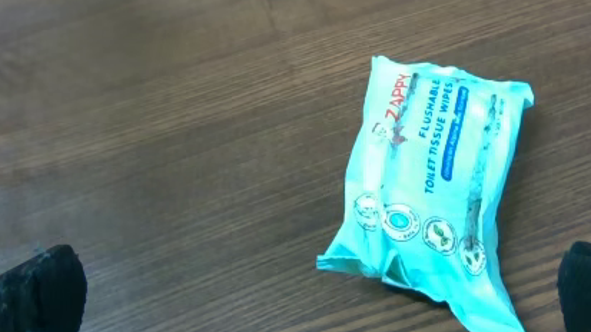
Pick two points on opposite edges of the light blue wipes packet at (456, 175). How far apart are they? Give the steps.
Actual span ~ 9.2 cm
Edges: (424, 292), (483, 80)
Apparent span = sqrt((483 - 424)**2 + (292 - 80)**2) = 220 px
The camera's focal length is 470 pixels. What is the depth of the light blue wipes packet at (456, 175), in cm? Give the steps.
Distance from the camera = focal length * actual span / apparent span = 470 * 9.2 / 220 = 19.7 cm
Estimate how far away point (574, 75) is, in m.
0.25
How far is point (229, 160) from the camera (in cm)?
24.2
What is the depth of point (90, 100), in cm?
28.2
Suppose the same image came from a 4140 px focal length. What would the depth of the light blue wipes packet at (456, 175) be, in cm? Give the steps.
Distance from the camera = focal length * actual span / apparent span = 4140 * 9.2 / 220 = 173.1 cm
